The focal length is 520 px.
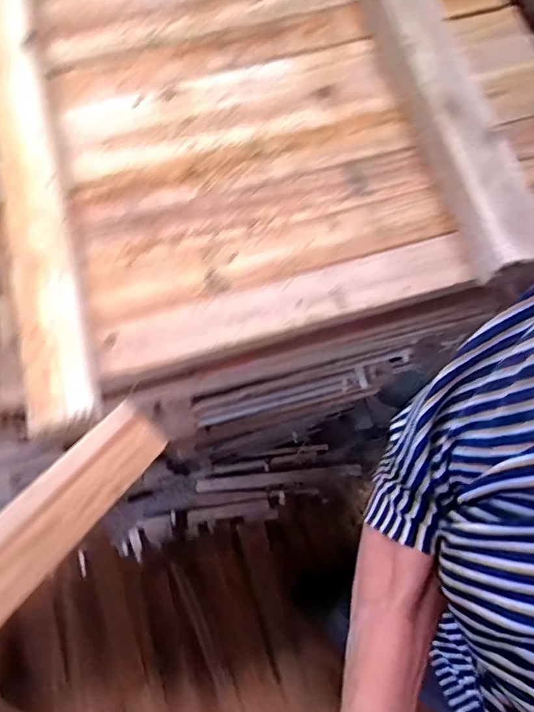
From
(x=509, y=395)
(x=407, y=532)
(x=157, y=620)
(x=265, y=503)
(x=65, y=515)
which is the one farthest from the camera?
(x=265, y=503)

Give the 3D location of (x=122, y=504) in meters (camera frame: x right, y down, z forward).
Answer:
(-0.545, 0.556, 1.948)

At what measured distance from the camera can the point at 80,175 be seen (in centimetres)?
42.0

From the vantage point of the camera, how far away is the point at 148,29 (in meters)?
0.476

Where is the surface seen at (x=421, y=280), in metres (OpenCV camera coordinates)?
(0.119, -0.059, 0.404)

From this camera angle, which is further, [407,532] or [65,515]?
[407,532]

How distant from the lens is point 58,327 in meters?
0.346

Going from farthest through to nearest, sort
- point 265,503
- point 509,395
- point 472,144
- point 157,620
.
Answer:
1. point 265,503
2. point 157,620
3. point 472,144
4. point 509,395

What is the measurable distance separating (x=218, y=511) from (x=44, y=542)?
1.798m

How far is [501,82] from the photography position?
45.5 cm

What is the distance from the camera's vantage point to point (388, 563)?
1.111ft

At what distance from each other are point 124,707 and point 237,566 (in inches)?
14.35

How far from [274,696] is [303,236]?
3.425 feet

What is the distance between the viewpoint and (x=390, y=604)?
0.326 m

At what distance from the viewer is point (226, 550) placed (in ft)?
3.863

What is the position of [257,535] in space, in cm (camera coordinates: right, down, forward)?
(-2.3, 42.1, 123.0)

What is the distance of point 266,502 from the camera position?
6.603ft

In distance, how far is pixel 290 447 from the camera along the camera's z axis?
197.2 cm

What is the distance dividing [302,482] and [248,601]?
919 millimetres

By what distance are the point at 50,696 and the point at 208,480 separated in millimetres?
1167

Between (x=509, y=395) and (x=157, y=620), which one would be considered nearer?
(x=509, y=395)

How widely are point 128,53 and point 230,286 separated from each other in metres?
0.269
